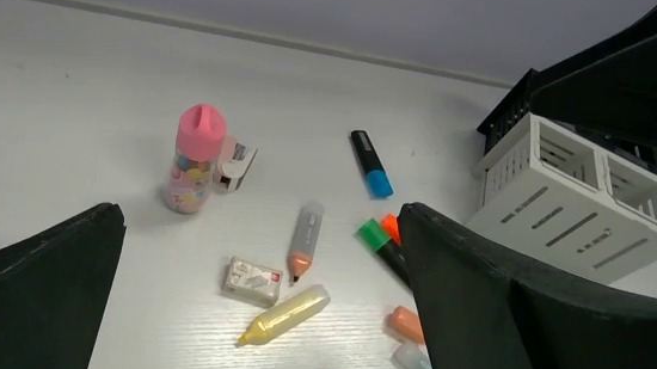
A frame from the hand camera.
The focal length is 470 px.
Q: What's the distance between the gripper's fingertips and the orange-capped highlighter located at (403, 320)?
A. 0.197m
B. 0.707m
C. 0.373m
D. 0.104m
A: C.
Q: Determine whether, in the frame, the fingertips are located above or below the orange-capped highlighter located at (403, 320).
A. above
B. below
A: A.
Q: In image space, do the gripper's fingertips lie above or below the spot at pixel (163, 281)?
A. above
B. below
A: A.
